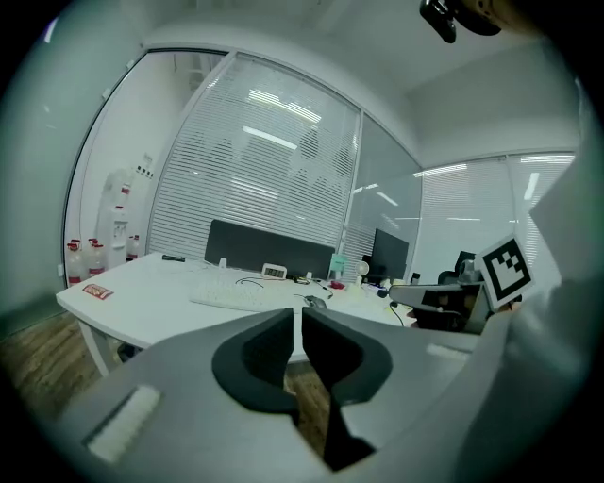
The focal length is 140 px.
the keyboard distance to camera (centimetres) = 43.2
